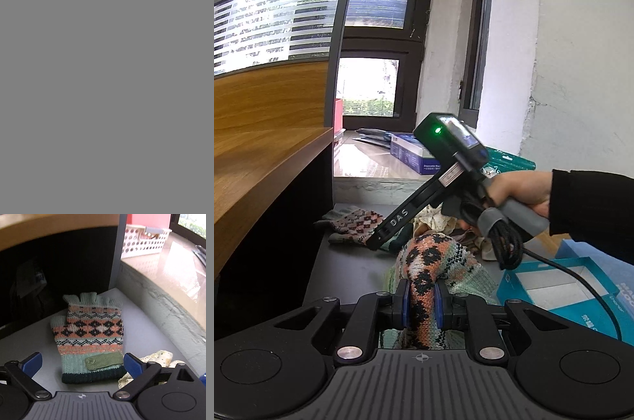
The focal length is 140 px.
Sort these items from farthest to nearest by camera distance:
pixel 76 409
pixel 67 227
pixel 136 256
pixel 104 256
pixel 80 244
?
pixel 136 256, pixel 104 256, pixel 80 244, pixel 67 227, pixel 76 409

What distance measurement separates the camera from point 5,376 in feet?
0.216

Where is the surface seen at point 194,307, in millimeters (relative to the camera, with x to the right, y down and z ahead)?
(172, -19, 214)

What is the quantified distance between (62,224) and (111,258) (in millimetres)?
116

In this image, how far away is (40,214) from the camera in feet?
0.390

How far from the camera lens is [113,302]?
0.839 feet

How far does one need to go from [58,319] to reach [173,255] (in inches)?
15.79

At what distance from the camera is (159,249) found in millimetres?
338

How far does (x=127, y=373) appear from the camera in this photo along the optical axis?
150mm

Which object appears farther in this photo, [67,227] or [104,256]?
[104,256]

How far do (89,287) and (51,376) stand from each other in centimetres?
17.4

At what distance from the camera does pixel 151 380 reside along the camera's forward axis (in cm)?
7.1

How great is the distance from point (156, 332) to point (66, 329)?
15.3 cm

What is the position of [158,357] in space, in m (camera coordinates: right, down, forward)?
(0.075, 0.052, 0.168)

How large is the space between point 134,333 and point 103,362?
8.3cm

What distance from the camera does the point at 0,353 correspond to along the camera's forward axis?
16.4 cm

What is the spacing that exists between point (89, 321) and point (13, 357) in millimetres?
130

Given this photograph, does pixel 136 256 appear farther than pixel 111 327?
Yes

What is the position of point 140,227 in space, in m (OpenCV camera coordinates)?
(0.081, -0.174, 0.222)

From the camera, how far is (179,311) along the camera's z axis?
215mm

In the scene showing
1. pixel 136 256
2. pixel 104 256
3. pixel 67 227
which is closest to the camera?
pixel 67 227

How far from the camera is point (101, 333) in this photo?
0.671 ft

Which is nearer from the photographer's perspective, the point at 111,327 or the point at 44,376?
the point at 44,376
